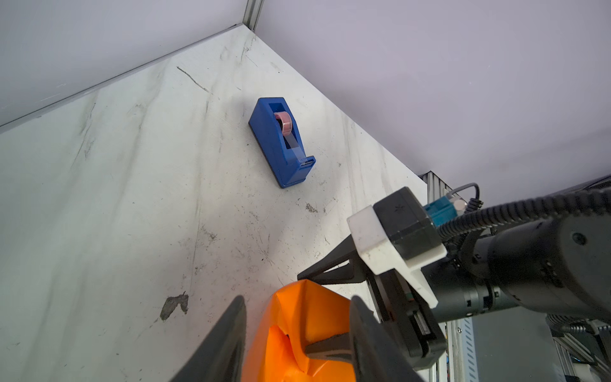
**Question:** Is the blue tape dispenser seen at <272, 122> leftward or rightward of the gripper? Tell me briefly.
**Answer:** Left!

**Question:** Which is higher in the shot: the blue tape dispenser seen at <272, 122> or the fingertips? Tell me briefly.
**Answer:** In the shot, the blue tape dispenser seen at <272, 122> appears higher than the fingertips.

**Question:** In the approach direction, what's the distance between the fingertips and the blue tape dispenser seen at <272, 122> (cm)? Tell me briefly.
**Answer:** Roughly 33.1 cm.

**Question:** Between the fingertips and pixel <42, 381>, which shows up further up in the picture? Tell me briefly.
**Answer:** In the picture, the fingertips appear further up.

